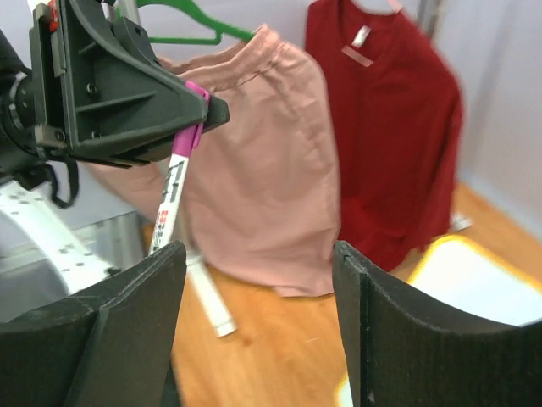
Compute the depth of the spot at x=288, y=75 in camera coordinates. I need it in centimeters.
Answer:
44.9 centimeters
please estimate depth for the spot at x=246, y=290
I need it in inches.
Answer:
25.9 inches
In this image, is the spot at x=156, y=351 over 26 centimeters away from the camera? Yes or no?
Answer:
no
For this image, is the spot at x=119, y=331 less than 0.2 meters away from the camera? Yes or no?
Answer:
yes
